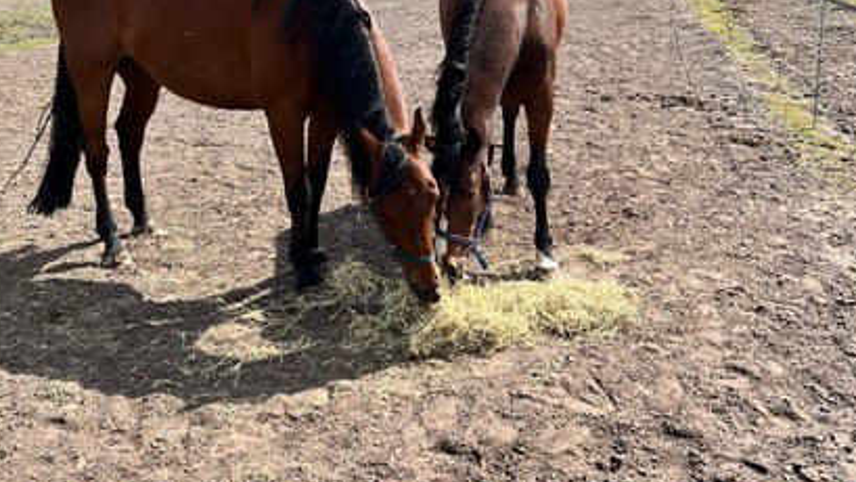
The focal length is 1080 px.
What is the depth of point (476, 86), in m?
4.73
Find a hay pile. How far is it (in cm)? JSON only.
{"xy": [469, 311], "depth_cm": 465.4}
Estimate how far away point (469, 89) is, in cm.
472.9
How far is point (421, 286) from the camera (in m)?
4.62
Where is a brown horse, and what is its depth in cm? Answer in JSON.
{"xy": [237, 63], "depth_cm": 503.8}
